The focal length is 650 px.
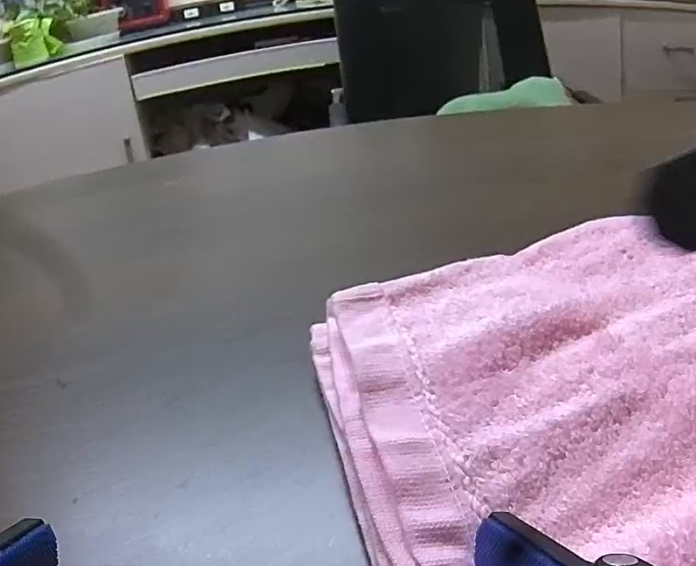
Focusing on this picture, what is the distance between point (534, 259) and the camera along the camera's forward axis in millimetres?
243

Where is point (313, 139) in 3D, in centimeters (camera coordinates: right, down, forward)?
(-2.7, -12.4, 55.0)

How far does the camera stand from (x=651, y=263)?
233mm

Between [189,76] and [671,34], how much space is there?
1.319 meters

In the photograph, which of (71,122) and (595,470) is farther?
(71,122)

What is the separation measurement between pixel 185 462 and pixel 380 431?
66 mm

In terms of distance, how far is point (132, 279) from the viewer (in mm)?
328

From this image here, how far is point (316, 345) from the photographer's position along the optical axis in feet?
0.792

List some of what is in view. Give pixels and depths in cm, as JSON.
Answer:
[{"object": "dark brown table", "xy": [122, 320], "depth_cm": 28.9}, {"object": "pink towel", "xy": [602, 390], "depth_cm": 17.1}, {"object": "black office chair", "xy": [441, 41], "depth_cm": 133.5}]

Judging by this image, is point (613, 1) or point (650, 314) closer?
point (650, 314)

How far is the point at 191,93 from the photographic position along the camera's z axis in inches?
61.58

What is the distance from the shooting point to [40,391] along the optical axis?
242 mm

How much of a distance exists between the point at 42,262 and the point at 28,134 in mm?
1212

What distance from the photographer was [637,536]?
0.123 meters

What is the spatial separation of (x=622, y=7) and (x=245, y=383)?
1729 millimetres

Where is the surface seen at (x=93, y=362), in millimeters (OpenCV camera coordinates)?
(-106, 32, 257)

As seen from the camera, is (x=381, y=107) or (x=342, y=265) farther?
(x=381, y=107)

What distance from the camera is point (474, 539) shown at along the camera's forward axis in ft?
0.476
